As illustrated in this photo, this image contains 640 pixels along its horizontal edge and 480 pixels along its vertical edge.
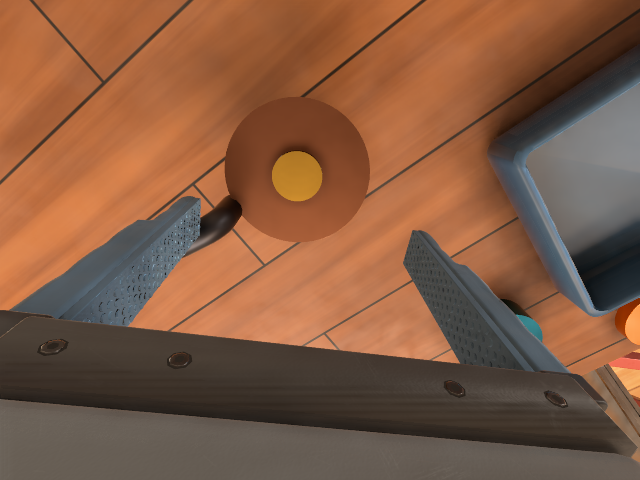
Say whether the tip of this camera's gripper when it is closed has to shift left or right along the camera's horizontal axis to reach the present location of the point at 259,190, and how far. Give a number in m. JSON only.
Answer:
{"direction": "left", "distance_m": 0.034}

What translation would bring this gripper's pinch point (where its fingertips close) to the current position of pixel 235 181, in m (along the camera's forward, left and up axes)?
(0.026, 0.051, 0.036)

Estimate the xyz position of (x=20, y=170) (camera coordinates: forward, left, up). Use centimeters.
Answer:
(29.3, 26.0, 6.0)

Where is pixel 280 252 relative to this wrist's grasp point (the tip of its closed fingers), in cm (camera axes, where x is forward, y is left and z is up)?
(11.7, 3.0, -1.7)

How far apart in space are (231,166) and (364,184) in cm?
9.2

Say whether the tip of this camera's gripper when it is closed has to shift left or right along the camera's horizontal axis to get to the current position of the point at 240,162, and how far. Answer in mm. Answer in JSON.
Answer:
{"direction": "left", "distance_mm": 46}

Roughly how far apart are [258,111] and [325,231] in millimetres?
93

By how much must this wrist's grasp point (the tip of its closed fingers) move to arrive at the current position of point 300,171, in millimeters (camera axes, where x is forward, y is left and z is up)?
(19, 5, 41)

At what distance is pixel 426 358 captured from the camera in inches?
14.80

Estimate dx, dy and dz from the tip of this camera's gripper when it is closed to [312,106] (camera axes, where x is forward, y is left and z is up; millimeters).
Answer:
(8, -3, 81)

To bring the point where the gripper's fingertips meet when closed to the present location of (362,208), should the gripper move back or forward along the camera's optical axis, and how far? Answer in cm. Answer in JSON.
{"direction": "forward", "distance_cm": 10.1}

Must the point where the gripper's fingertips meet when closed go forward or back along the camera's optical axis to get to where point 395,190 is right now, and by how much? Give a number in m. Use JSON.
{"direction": "forward", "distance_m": 0.095}

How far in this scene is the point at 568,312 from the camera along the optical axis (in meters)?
0.354

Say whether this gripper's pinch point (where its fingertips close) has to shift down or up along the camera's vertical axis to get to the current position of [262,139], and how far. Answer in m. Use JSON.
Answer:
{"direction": "up", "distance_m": 0.062}

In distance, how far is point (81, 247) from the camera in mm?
321

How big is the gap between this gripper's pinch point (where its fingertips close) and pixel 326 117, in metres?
0.076

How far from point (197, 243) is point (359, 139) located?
124mm

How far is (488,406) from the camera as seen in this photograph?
0.071m

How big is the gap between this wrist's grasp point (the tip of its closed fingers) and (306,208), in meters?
0.038

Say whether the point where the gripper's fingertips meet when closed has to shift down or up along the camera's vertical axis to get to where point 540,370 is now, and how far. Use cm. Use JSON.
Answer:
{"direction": "down", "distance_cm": 4.4}
